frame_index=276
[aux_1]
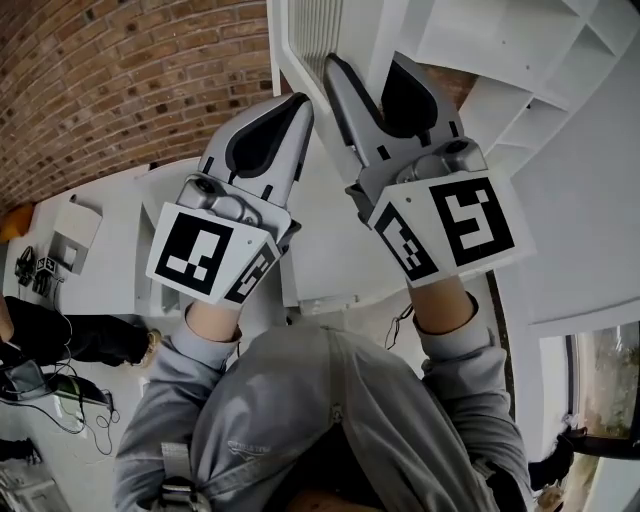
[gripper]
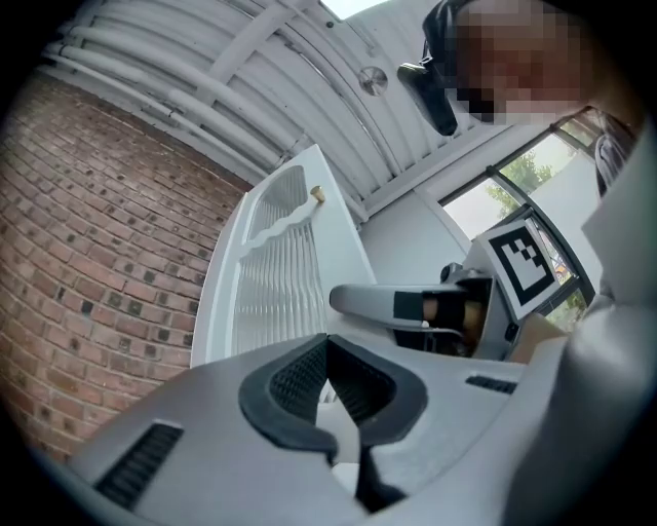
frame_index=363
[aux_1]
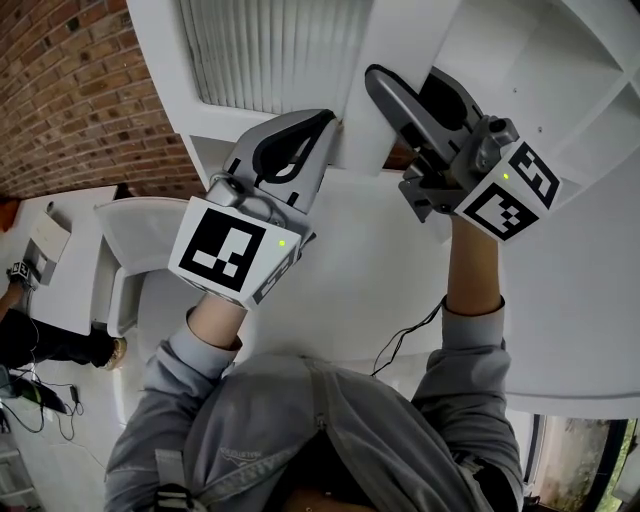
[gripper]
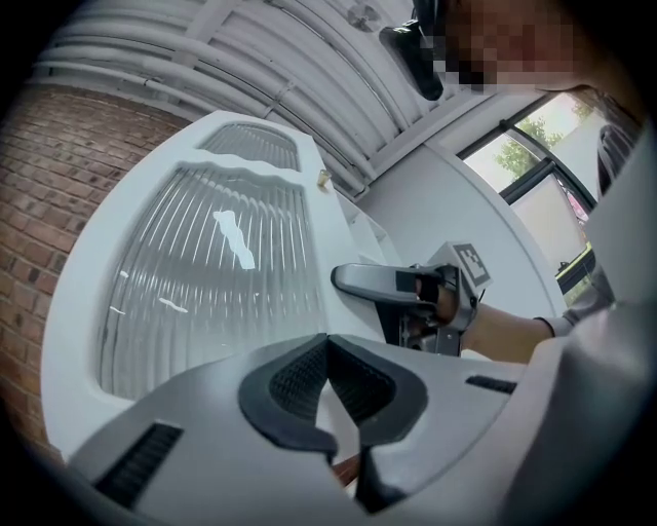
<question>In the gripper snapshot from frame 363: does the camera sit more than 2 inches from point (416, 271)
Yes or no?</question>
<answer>Yes</answer>
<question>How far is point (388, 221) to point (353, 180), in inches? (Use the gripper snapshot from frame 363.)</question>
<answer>~18.8 inches</answer>
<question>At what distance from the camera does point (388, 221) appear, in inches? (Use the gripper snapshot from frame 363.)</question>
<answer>~51.9 inches</answer>
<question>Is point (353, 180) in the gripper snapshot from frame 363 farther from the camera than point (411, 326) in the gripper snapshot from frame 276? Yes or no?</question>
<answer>Yes</answer>
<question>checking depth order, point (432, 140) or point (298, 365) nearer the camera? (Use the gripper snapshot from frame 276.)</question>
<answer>Point (298, 365)</answer>
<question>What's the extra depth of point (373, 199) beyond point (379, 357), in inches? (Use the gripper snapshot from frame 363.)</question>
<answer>~55.9 inches</answer>
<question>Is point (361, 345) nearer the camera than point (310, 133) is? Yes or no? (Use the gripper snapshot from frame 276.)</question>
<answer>Yes</answer>
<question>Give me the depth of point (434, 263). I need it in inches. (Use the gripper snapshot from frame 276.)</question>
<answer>~46.0 inches</answer>
